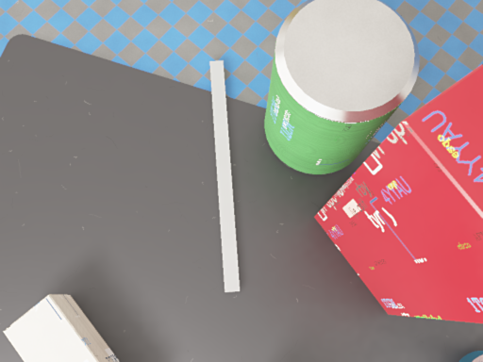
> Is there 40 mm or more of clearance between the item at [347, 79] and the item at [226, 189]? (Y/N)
N.
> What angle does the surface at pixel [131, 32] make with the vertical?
Around 90°.
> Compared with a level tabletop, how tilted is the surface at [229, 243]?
Around 0°.
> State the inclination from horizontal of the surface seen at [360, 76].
Around 0°.
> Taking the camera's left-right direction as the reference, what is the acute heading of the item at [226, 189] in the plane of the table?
Around 86°.
